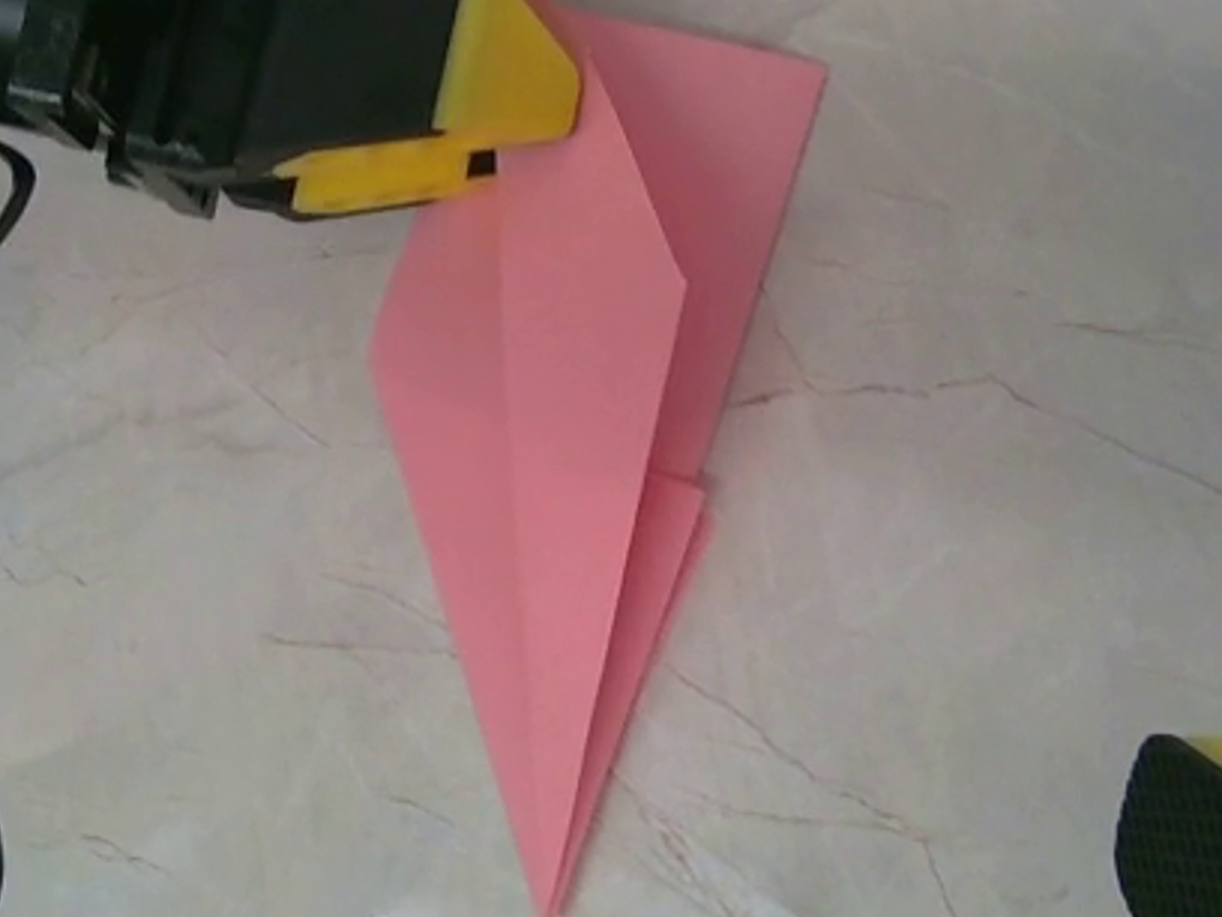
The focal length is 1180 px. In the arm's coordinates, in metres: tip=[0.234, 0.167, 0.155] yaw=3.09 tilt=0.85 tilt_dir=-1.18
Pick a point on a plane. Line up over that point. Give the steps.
Plane: at (567, 415)
Spot straight below the gripper: (902, 740)
Gap right in the image ≈ -0.056 m
Gap up in the image ≈ 0.065 m
Image right, in the arm's axes = (cos(yaw), sin(yaw)) = (cos(3.09), sin(3.09)) = (-0.999, 0.052)
Image up, in the arm's axes = (-sin(yaw), cos(yaw)) = (-0.052, -0.999)
Move = gap right × image right + gap up × image up = -0.056 × (-0.999, 0.052) + 0.065 × (-0.052, -0.999) = (0.053, -0.068) m
New position = tip + move = (0.234, 0.167) + (0.053, -0.068) = (0.287, 0.099) m
Distance to move = √(0.053² + (-0.068)²) = 0.086 m
Lined up already (within 0.02 m)? 0.086 ≥ 0.02, so no
